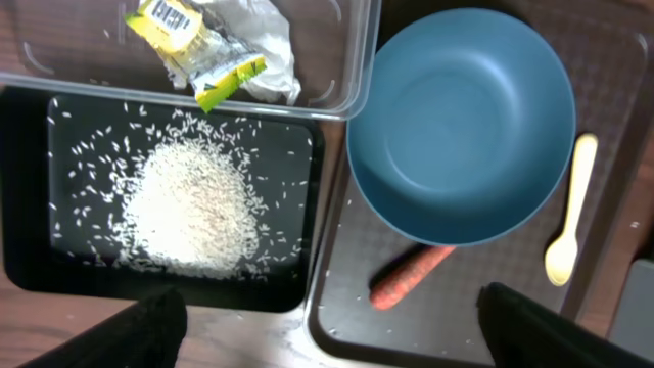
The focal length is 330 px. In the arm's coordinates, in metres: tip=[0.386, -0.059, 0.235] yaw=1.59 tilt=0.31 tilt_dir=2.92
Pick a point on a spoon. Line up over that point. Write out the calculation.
Spoon: pixel (562, 251)
Going straight down, the gripper lands at: (310, 181)
Error right in the picture ≈ 0.272 m
Error up in the picture ≈ -0.076 m
Picture right, in the arm's axes = (cos(yaw), sin(yaw)) = (cos(1.59), sin(1.59)) = (-0.019, 1.000)
Picture up, in the arm's axes = (-sin(yaw), cos(yaw)) = (-1.000, -0.019)
Move = error right × picture right + error up × picture up = 0.272 × (-0.019, 1.000) + (-0.076) × (-1.000, -0.019) = (0.071, 0.273) m
Target = tip + move = (0.386, -0.059) + (0.071, 0.273) = (0.457, 0.214) m
Distance to move = √(0.071² + 0.273²) = 0.282 m
Lined up already (within 0.02 m)? 0.282 ≥ 0.02, so no
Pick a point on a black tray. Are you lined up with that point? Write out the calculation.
Black tray: pixel (48, 261)
Going straight down, the gripper lands at: (310, 181)
Error right in the picture ≈ -0.261 m
Error up in the picture ≈ -0.080 m
Picture right, in the arm's axes = (cos(yaw), sin(yaw)) = (cos(1.59), sin(1.59)) = (-0.019, 1.000)
Picture up, in the arm's axes = (-sin(yaw), cos(yaw)) = (-1.000, -0.019)
Move = error right × picture right + error up × picture up = -0.261 × (-0.019, 1.000) + (-0.080) × (-1.000, -0.019) = (0.085, -0.259) m
Target = tip + move = (0.386, -0.059) + (0.085, -0.259) = (0.471, -0.318) m
Distance to move = √(0.085² + (-0.259)²) = 0.273 m
Lined up (within 0.02 m)? 0.273 ≥ 0.02, so no
